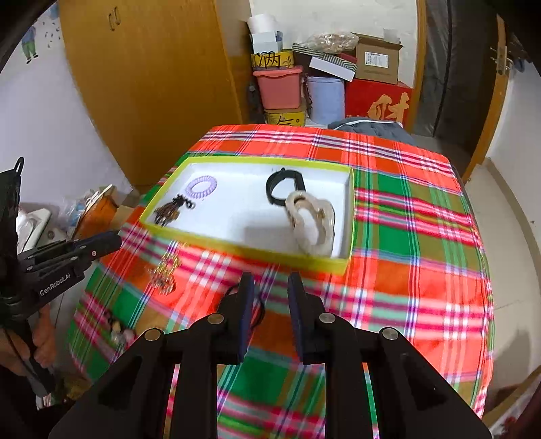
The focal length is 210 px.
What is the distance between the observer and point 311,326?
0.07 meters

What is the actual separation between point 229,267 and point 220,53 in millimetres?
697

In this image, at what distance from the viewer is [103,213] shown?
2.302 ft

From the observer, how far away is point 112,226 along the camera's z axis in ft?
2.36

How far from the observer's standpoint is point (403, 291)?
0.613 feet

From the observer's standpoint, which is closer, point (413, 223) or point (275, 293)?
point (275, 293)

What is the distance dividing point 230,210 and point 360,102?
102.5 cm

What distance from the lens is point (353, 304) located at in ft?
0.62

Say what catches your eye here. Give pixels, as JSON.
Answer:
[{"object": "black cord", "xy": [261, 311]}, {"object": "black band", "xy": [282, 187]}, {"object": "purple coil tie", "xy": [202, 186]}, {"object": "gold chain", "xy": [166, 270]}, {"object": "beige chunky bracelet", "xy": [313, 223]}]

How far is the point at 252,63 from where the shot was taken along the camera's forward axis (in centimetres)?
76.0

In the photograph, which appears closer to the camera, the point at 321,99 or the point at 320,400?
the point at 320,400

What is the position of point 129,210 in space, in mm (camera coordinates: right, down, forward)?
(-637, -75, 790)

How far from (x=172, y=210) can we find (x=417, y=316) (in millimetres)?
352

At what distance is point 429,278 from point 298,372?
0.18 m

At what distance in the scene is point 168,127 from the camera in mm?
752

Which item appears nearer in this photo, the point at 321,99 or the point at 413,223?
the point at 413,223

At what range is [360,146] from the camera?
352 millimetres

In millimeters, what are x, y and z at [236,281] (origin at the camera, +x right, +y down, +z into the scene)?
(-36, 61, 223)
